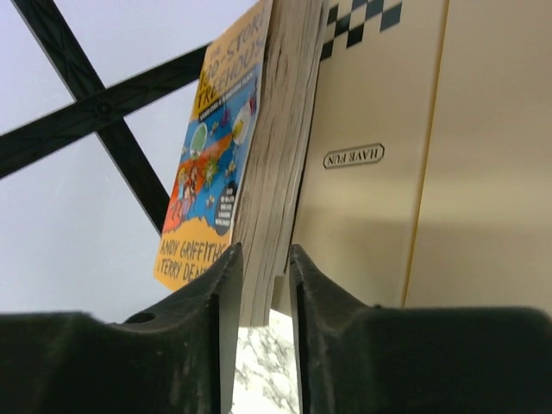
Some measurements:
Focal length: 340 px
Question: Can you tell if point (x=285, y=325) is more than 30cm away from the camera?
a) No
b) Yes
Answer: b

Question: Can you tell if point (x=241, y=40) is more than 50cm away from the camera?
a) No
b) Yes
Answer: a

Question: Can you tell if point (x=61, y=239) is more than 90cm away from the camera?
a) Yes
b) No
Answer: b

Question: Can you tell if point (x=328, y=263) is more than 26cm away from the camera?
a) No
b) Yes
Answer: a

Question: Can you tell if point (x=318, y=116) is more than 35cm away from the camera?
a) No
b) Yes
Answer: a

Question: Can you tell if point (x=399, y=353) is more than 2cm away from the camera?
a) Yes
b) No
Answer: a

